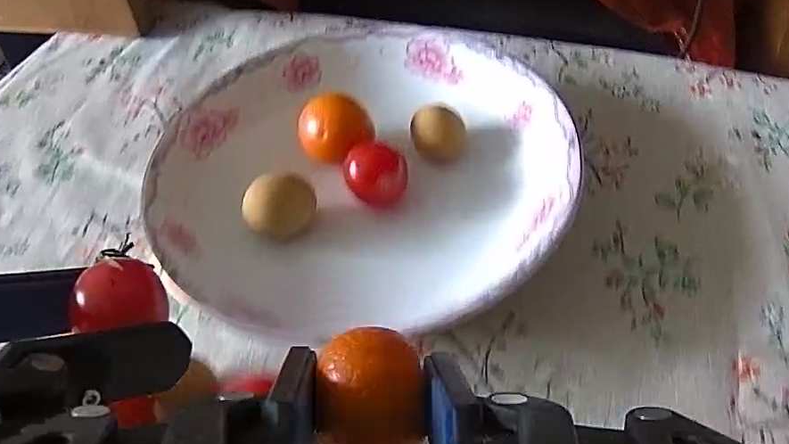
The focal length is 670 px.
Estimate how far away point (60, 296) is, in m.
0.176
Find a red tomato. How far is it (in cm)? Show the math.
Location: (377, 174)
Endpoints: (347, 154), (404, 192)
Apparent size = sqrt((404 - 347)**2 + (192 - 154)**2) = 69 px
Real size ~ 2.9 cm
Distance = focal length * real size / apparent size = 670 * 2.9 / 69 = 28.2 cm
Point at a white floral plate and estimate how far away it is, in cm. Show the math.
Location: (472, 230)
Endpoints: (143, 207), (580, 162)
Apparent size = sqrt((580 - 143)**2 + (207 - 162)**2) = 439 px
Real size ~ 18.0 cm
Distance = focal length * real size / apparent size = 670 * 18.0 / 439 = 27.5 cm
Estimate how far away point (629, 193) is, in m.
0.279
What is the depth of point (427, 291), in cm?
25.0
